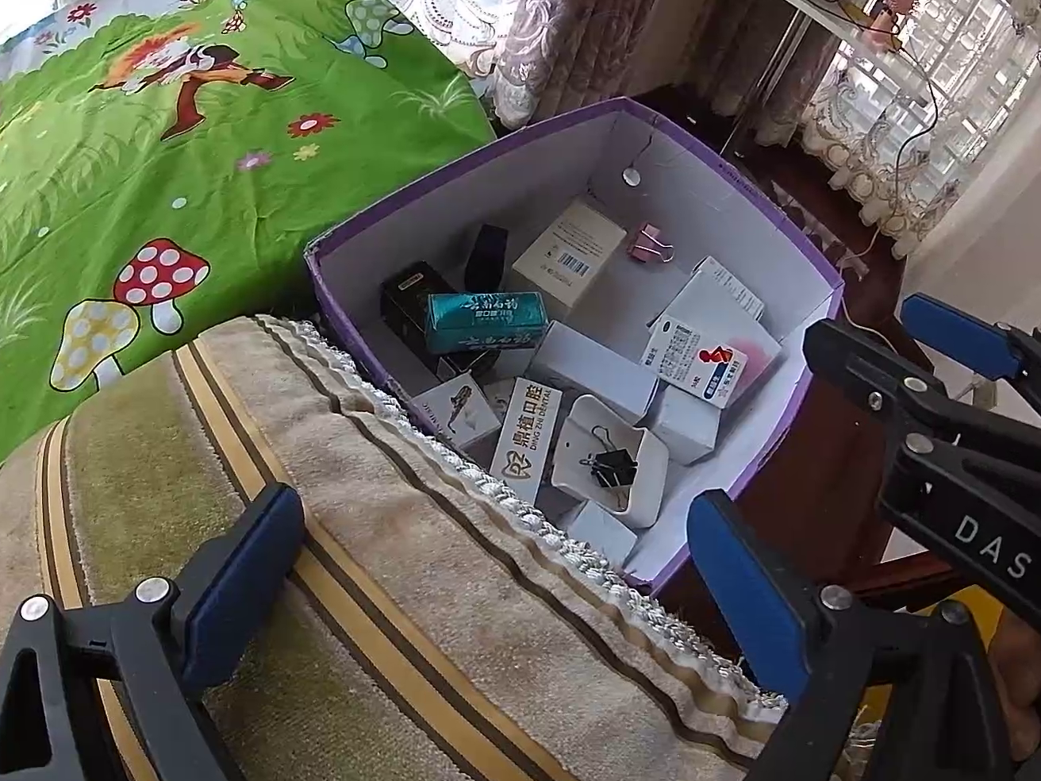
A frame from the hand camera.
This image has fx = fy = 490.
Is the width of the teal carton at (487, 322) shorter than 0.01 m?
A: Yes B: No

B

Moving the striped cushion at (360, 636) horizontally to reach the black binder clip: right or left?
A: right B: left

A

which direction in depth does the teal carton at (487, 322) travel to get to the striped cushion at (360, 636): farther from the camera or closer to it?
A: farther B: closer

B

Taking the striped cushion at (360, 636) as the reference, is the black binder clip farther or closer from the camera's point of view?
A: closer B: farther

B

